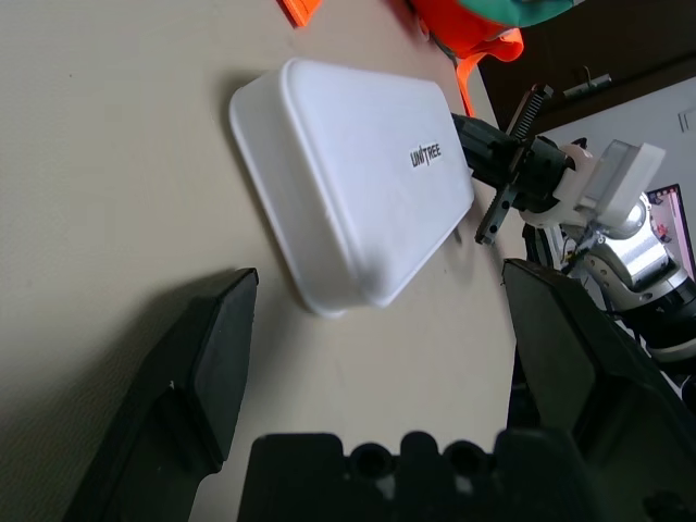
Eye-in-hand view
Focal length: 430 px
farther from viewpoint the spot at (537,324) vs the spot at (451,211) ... The spot at (451,211).
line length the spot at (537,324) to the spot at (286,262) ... 8.5 centimetres.
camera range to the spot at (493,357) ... 36.7 centimetres.
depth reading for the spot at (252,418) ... 12.4 centimetres.
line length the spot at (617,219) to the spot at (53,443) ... 31.1 centimetres.
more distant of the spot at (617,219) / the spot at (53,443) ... The spot at (617,219).
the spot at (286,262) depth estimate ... 15.3 centimetres.
